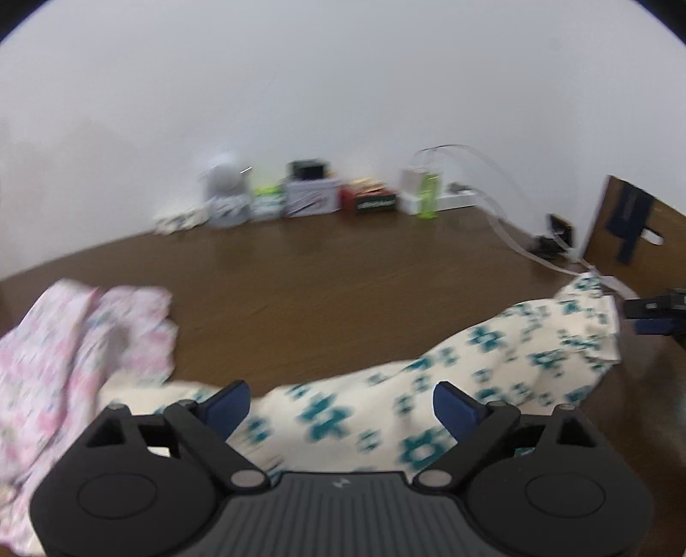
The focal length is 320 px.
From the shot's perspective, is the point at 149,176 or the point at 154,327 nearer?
the point at 154,327

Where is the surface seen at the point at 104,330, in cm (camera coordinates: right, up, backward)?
(-17.4, -1.8, -18.6)

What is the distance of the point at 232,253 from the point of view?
0.429 metres

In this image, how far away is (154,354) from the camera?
0.225m

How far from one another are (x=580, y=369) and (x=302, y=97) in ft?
2.042

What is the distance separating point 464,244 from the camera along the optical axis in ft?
1.582

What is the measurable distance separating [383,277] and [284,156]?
36.5 centimetres

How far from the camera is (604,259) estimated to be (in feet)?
2.282

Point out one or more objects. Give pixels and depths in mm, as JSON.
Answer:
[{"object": "table", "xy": [343, 266], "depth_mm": 399}, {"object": "cream floral garment", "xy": [493, 369], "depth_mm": 224}]

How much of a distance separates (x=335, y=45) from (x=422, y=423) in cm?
66.5

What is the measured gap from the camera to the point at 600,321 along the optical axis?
0.282m

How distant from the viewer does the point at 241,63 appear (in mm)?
447

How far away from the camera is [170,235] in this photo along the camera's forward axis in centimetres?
49.9

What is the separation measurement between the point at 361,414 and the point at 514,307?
197mm

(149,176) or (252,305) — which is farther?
(149,176)

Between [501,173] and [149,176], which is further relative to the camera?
[501,173]

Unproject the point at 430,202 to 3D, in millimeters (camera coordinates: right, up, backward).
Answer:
(169, 198, -588)

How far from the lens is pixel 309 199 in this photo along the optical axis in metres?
0.566
